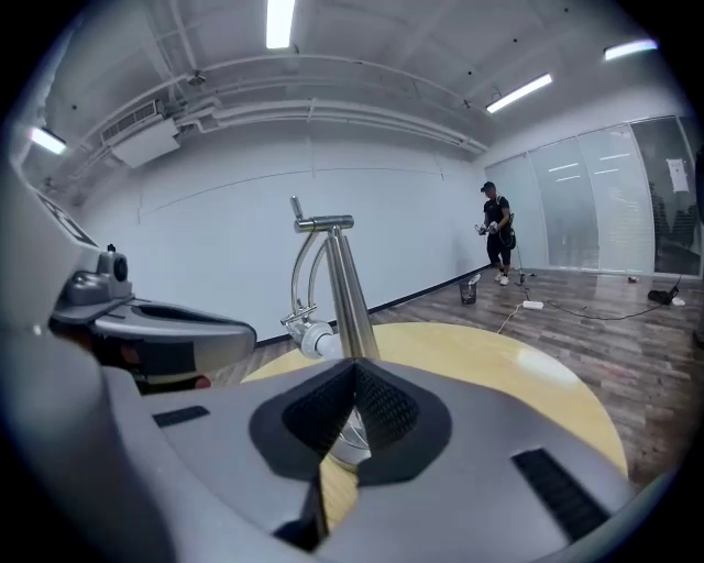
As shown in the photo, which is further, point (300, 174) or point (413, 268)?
point (413, 268)

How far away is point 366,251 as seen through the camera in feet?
7.847

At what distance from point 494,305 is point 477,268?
1892 mm

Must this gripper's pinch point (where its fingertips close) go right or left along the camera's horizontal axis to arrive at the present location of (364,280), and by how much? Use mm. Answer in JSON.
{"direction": "right", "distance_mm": 188}

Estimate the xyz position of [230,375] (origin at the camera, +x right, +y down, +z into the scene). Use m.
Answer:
(-1.327, 1.074, 1.409)

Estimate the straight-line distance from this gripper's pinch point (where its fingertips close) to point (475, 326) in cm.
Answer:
189.6

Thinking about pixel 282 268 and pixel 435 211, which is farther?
pixel 435 211

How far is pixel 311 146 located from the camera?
2.045 meters

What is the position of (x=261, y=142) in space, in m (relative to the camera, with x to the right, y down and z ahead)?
(-1.312, -1.946, 1.818)

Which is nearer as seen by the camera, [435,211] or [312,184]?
[312,184]

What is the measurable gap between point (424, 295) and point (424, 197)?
1.743 m

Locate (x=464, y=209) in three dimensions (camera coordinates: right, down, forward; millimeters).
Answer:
(2388, -1440, 2984)

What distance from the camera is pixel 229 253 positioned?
5.995ft

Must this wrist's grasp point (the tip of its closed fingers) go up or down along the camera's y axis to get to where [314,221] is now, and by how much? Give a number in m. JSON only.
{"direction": "up", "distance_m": 0.098}

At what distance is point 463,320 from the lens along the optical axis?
161.4 cm

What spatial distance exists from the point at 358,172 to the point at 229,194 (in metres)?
1.861

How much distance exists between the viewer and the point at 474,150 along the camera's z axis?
2.657m

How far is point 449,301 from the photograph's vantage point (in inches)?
86.44

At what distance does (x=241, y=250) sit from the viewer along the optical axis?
187.5 cm

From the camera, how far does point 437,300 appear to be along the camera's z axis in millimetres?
2361

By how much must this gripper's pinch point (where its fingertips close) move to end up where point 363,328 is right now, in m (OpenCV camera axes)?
(0.017, -0.006, 0.041)

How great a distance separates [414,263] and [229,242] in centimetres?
274.5

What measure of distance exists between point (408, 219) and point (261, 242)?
7.380 feet

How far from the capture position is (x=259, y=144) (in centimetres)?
181.2

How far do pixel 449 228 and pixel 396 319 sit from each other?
212.8 centimetres
